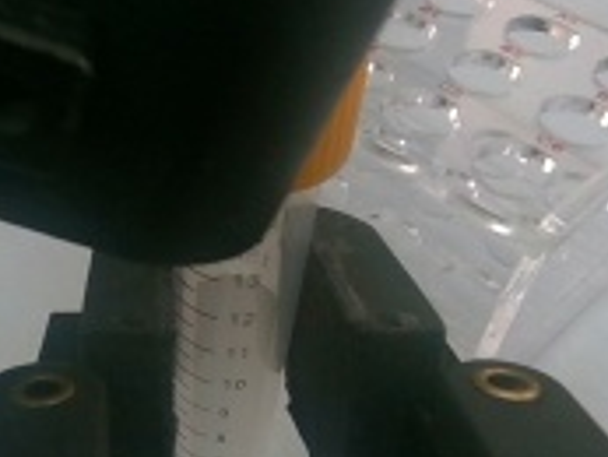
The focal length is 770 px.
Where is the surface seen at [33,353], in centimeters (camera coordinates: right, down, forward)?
(-7.4, 3.4, 19.8)

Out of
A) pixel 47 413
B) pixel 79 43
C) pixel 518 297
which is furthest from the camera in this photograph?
pixel 518 297

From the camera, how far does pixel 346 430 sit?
0.081m

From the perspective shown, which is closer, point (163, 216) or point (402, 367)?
point (163, 216)

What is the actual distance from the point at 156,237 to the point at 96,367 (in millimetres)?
28

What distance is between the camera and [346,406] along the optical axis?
0.081 metres

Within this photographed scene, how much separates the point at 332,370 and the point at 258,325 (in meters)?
0.011

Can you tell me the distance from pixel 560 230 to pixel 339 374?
0.083 meters

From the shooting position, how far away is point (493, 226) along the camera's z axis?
158 millimetres

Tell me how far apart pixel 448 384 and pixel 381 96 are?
0.106m

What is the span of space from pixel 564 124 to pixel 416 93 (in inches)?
1.24

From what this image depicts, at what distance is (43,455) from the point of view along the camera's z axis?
0.200 feet

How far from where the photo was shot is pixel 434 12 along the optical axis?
0.205 metres

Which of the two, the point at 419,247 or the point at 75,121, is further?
the point at 419,247

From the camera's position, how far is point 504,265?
163 millimetres

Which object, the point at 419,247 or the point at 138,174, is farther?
the point at 419,247

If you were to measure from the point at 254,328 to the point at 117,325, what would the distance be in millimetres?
19

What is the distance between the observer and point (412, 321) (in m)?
0.080

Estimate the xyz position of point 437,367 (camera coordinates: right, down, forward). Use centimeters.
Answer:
(1.3, 1.4, 8.1)

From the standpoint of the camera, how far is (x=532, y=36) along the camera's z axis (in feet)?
0.661

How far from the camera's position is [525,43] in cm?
19.9

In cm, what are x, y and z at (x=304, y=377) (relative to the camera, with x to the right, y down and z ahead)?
(0.0, 1.8, 9.3)

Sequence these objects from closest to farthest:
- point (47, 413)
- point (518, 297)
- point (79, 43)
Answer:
1. point (79, 43)
2. point (47, 413)
3. point (518, 297)
